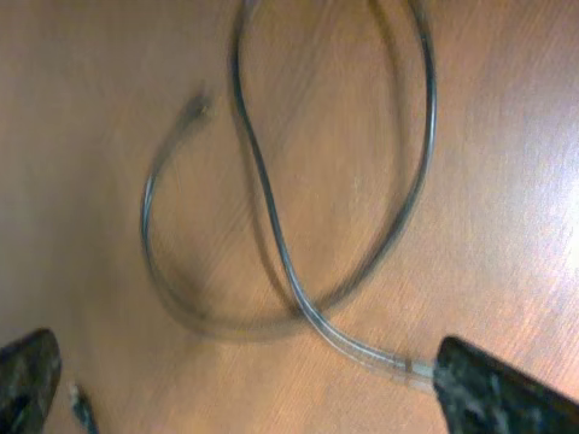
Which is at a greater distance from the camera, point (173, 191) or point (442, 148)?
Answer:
point (173, 191)
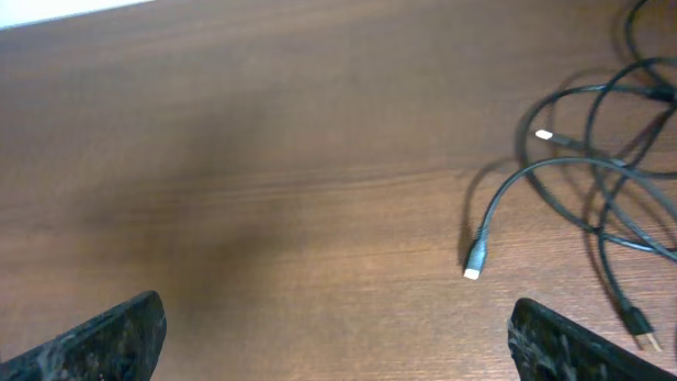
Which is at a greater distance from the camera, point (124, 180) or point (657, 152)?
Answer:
point (124, 180)
